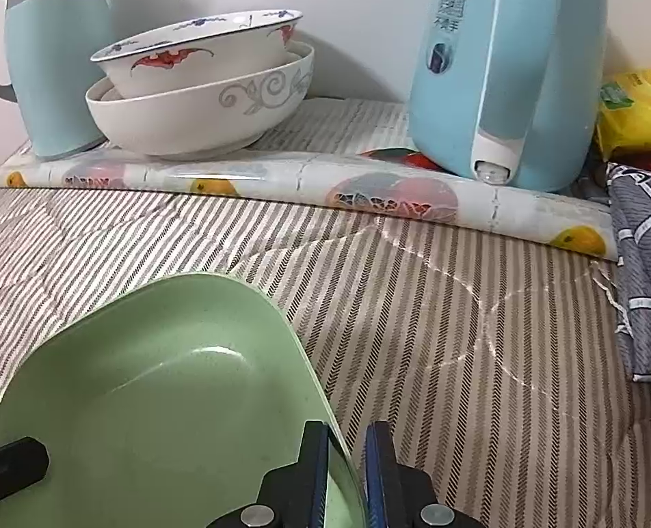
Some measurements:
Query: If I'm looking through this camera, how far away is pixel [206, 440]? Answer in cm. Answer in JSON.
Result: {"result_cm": 14.4}
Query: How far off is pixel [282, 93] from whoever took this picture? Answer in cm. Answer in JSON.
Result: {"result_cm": 29.0}
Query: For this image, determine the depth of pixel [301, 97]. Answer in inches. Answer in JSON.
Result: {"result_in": 12.6}
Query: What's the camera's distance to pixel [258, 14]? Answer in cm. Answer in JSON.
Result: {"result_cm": 36.5}
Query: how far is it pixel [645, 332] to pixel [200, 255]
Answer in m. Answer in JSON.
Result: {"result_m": 0.265}
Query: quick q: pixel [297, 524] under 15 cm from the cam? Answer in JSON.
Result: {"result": true}
